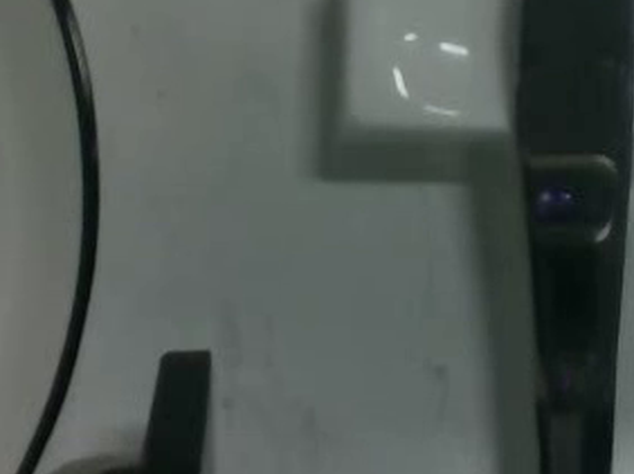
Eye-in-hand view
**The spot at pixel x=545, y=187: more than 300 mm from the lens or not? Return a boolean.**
False

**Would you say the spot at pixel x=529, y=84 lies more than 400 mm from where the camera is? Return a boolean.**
False

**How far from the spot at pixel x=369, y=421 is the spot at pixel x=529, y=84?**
56 mm

